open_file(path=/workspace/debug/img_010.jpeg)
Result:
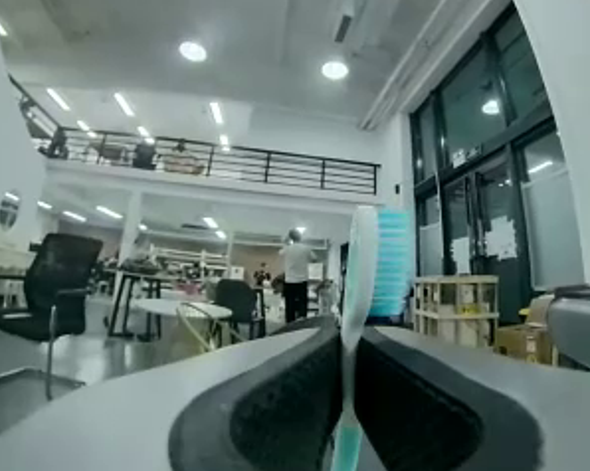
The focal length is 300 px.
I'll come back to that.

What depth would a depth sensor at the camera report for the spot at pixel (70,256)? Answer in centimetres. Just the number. 171
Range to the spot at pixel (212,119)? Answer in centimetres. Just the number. 670
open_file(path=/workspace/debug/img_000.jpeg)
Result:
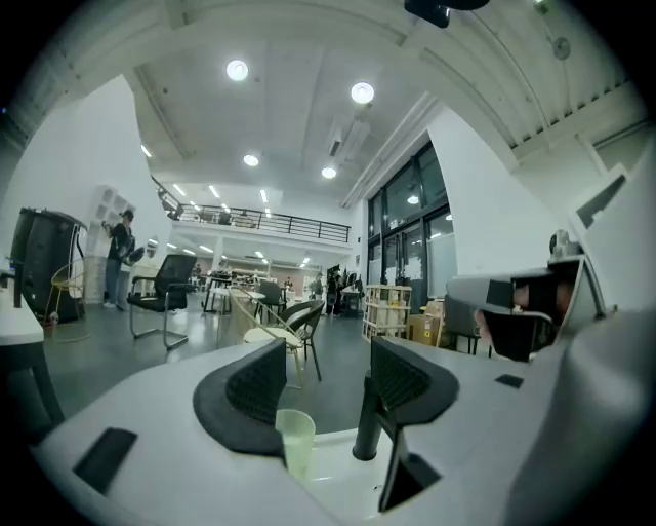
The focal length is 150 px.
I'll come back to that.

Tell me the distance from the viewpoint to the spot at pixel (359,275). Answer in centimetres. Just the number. 527
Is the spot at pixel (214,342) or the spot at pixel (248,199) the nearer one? spot at pixel (214,342)
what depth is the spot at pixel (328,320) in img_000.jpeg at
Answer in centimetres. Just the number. 354
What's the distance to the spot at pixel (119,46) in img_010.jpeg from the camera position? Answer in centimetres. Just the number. 536
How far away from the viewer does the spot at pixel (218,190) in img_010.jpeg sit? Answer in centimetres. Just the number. 562
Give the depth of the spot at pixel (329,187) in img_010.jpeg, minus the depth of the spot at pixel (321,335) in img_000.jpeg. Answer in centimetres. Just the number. 382
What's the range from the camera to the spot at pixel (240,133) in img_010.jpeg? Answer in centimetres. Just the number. 660
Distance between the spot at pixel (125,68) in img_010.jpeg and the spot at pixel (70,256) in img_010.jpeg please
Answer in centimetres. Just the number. 592
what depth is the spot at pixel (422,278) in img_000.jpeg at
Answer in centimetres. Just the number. 298
